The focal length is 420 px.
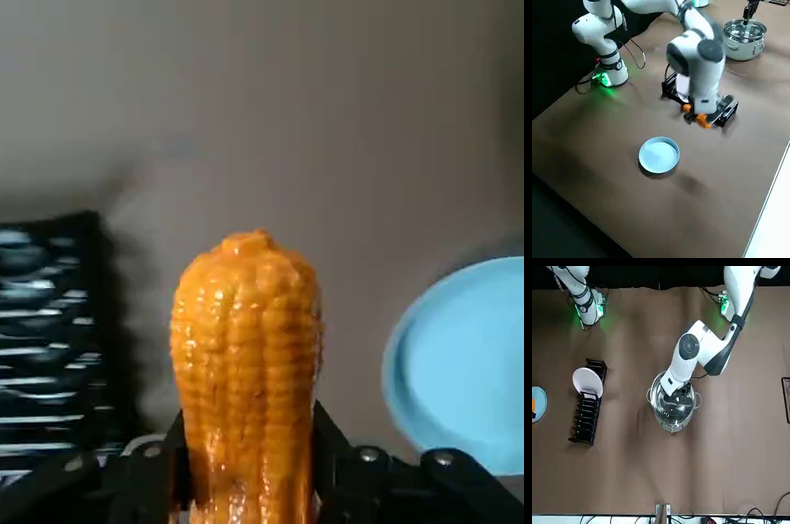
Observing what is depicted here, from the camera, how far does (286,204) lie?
0.318 metres

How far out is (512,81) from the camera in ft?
0.898

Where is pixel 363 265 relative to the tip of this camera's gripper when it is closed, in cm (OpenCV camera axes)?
(7.9, -5.2, 16.6)

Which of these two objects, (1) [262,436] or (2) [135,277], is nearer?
(1) [262,436]

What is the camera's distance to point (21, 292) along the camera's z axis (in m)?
0.335

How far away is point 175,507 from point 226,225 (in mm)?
237

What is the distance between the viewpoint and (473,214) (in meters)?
0.299

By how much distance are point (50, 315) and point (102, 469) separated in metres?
0.260

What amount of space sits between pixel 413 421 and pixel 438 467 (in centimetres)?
27.1

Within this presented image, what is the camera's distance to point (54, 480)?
98 mm

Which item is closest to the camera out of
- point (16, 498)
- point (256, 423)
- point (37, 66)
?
point (16, 498)

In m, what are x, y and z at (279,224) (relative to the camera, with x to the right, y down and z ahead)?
(0.014, -0.029, 0.323)

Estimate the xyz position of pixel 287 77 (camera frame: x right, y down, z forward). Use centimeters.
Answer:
(1.8, -12.9, 29.5)

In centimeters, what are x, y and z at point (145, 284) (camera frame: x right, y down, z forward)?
(-9.5, 1.8, 35.2)

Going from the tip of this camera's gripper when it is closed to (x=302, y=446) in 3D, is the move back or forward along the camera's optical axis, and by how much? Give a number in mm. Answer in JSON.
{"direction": "back", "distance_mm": 38}

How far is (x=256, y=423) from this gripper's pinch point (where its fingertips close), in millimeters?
44

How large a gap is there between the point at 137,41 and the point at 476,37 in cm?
23.2

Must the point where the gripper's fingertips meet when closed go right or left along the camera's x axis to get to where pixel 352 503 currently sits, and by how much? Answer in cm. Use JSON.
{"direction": "right", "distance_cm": 1.9}

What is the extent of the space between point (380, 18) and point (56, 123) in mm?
247

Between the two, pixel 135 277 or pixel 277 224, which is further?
pixel 135 277

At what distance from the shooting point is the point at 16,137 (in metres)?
0.335

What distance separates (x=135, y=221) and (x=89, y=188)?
1.74 inches

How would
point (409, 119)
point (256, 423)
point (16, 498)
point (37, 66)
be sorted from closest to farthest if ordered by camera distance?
point (16, 498) → point (256, 423) → point (409, 119) → point (37, 66)

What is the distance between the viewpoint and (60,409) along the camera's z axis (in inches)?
13.68

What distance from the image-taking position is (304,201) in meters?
0.315

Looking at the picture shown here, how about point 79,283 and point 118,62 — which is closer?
point 118,62

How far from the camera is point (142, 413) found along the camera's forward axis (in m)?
0.386
